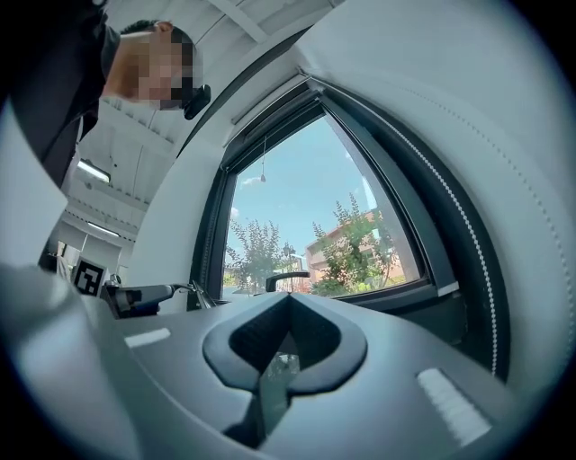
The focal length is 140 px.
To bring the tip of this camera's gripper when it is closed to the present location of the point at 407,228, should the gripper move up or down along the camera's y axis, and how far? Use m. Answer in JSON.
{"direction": "up", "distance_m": 0.050}

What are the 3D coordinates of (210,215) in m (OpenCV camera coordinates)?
(-0.396, -0.056, 0.609)

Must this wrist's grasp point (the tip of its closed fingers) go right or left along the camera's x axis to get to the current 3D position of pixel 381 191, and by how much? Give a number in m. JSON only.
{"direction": "right", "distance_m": 0.192}

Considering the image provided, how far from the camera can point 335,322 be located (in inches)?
2.42

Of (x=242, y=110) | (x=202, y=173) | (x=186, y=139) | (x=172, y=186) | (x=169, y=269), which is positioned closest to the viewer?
(x=169, y=269)

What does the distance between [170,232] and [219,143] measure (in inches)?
28.52

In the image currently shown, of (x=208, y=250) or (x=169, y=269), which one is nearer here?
(x=169, y=269)

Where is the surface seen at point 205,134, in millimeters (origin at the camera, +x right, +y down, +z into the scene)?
(-576, -624, 727)

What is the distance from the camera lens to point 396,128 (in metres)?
0.173

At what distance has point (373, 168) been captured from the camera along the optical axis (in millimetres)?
254

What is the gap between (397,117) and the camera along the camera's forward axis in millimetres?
174

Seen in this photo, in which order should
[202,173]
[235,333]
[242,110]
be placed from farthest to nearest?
1. [242,110]
2. [202,173]
3. [235,333]

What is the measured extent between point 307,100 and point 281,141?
258 millimetres

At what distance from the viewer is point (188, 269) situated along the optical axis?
461mm

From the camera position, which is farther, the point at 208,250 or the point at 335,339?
the point at 208,250

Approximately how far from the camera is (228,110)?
949 mm

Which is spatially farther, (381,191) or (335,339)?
(381,191)

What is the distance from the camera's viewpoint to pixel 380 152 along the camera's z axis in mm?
224

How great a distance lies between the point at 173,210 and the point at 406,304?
0.765 metres

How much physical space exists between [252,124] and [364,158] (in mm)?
1238

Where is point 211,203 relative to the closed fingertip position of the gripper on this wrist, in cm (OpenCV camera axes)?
(-40.1, -17.2, 53.4)

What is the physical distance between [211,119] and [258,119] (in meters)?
0.426

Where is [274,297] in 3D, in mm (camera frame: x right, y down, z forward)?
(-13, 53, 93)

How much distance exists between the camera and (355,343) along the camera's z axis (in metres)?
0.045

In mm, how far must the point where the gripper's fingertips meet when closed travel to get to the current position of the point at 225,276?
537

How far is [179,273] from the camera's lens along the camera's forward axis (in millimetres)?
427

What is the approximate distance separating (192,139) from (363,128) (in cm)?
89.3
